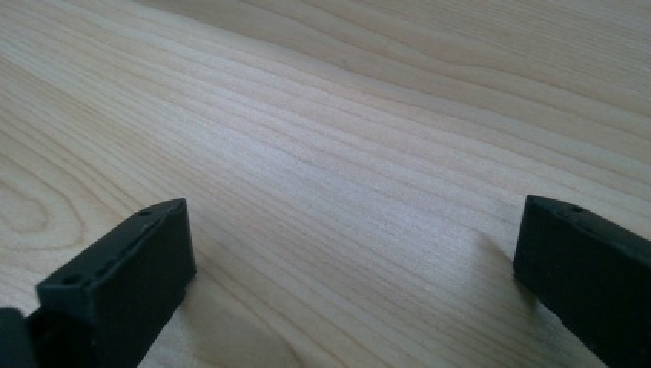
how far away is the spot at pixel (57, 40) from the camera in this shot
Measure in centimetres. 14.0 cm
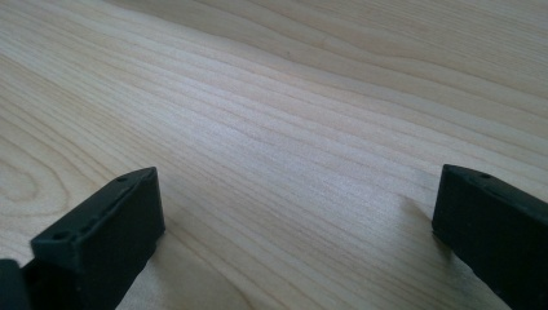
how far away is the spot at pixel (486, 125) from the camera in this shot
Measure in centimetres. 11.5 cm
